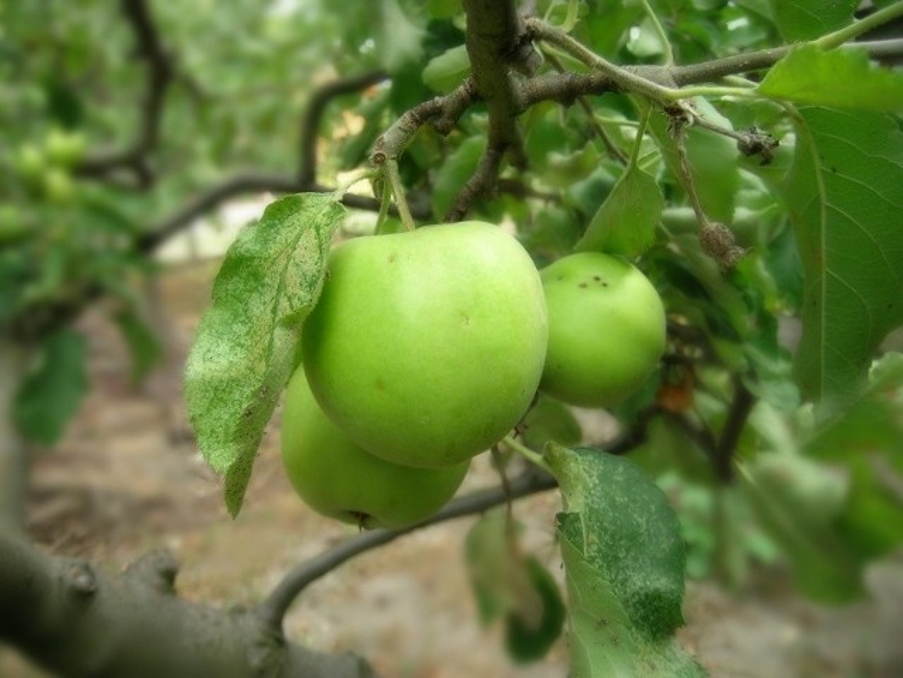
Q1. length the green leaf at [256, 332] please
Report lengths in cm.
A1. 8.6 centimetres.

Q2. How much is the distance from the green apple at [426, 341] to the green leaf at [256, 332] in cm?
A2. 4.5 centimetres.

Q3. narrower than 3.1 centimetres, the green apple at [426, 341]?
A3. No.

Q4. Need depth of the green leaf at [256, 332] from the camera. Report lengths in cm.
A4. 36.0 centimetres.

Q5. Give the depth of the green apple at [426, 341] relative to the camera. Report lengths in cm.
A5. 35.8 centimetres.

